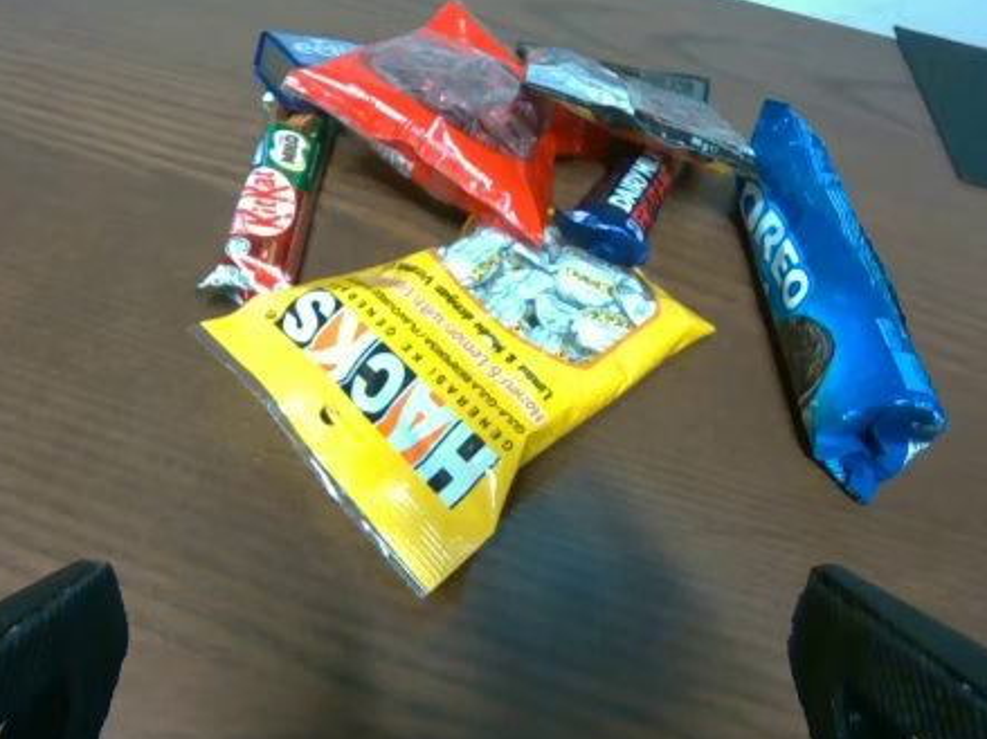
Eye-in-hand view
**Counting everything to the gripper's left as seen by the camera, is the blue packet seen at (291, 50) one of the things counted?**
yes

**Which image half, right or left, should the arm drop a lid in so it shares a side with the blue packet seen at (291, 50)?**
left

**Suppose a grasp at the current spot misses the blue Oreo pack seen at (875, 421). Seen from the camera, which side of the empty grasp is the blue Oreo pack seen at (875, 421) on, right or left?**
right

